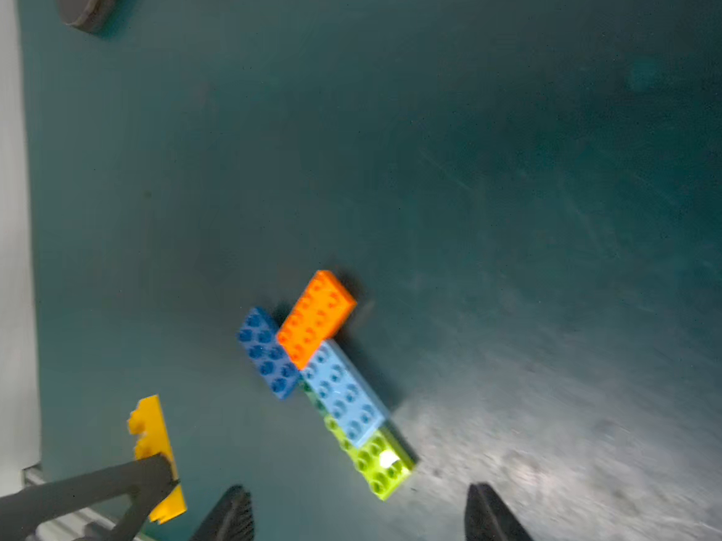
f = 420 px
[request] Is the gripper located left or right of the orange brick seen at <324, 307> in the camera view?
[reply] Right
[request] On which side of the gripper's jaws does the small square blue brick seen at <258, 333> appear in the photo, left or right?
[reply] Left
